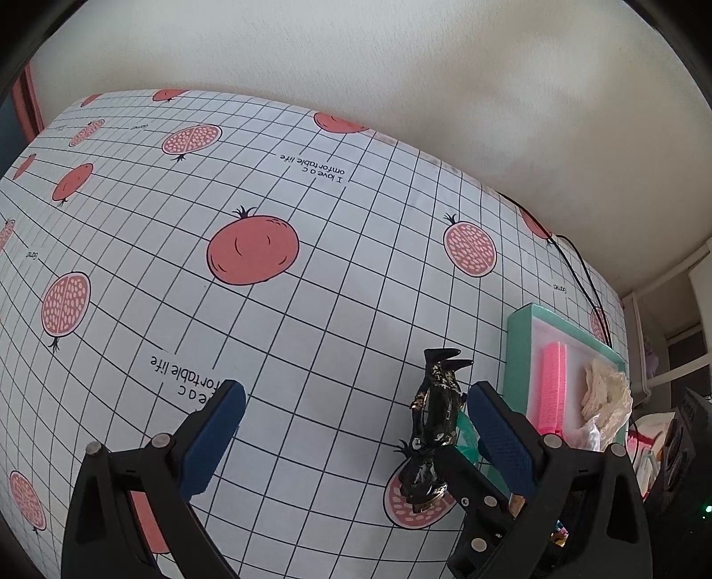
### Of the point at (167, 393) and the point at (479, 266), which one is farther from the camera?
The point at (479, 266)

### Of the point at (426, 536) and the point at (381, 187), which one is farther from the camera?
The point at (381, 187)

### Of the point at (398, 127) and the point at (497, 230), which one is farther from the camera?
The point at (398, 127)

